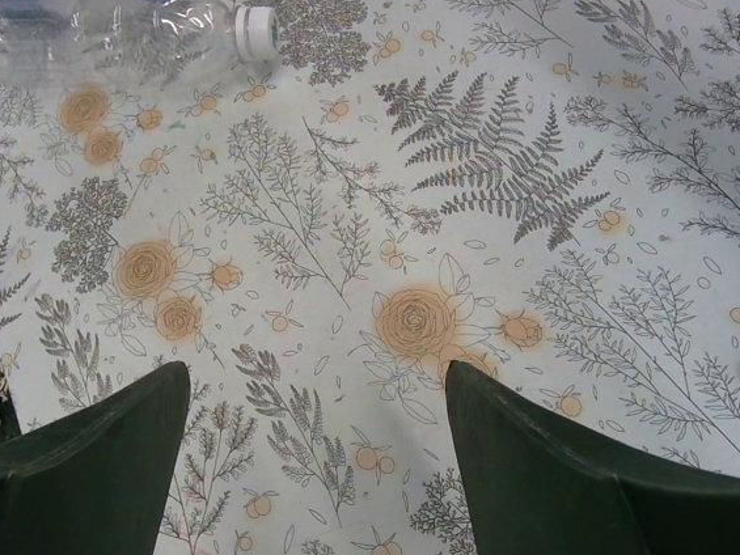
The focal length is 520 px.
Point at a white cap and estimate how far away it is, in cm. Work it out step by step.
Location: (258, 33)
Edges: (236, 34), (278, 34)
Apparent span = 278 − 236 = 42 px
True span ≈ 2.6 cm
Depth = focal length × true span ÷ apparent span = 520 × 2.6 ÷ 42 = 32.2 cm
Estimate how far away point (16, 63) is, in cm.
39.9
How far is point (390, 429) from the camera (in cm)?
26.9
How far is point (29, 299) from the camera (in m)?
0.333
